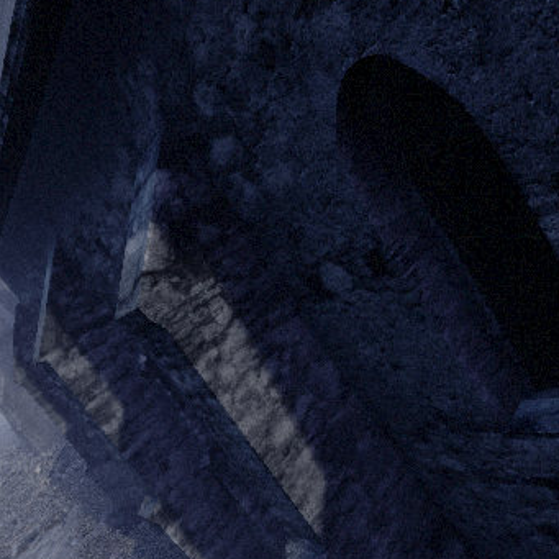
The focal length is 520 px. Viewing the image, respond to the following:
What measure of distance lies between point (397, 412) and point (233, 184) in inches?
95.0

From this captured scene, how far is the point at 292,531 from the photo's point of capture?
187 inches

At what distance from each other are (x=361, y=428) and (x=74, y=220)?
459 cm

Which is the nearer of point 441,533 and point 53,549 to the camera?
point 441,533

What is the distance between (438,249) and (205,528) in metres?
6.50

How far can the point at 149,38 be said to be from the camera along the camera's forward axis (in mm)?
3974

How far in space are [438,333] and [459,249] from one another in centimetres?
60

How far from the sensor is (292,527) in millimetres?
4663

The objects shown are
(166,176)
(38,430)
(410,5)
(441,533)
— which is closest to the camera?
(410,5)

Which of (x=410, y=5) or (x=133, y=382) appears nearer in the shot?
(x=410, y=5)

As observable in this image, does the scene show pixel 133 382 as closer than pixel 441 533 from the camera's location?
No

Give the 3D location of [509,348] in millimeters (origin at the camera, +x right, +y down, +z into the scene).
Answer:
(1697, 519, 3770)

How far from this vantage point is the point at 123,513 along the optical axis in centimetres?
1258

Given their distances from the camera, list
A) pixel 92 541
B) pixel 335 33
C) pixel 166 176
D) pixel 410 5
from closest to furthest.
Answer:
pixel 410 5 < pixel 335 33 < pixel 166 176 < pixel 92 541

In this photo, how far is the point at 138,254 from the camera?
4309 mm

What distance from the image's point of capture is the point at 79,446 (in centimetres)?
1225

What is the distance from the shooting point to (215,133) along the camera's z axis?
13.4 feet

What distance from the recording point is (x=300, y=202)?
3866 mm

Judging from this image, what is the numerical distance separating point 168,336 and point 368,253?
67.3 inches

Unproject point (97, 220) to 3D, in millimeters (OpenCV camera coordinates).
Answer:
(-2184, -683, 6510)

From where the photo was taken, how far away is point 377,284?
12.5 feet

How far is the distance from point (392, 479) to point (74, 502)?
1745 centimetres

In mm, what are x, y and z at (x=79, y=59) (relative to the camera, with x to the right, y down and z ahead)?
(-1711, -1868, 4754)
